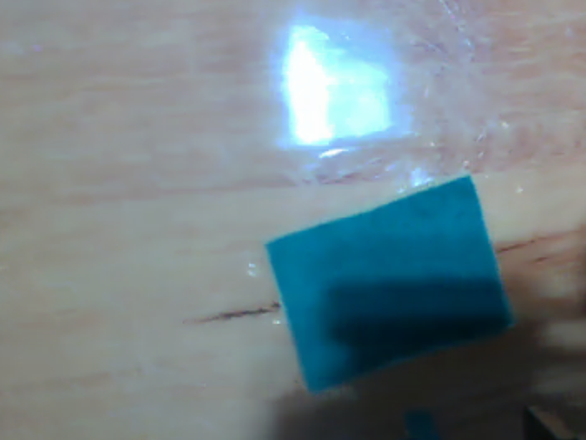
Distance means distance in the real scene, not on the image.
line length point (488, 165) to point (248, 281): 122 millimeters
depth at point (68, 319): 354 millimeters
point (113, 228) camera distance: 350 millimeters
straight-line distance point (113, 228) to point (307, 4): 133 millimeters
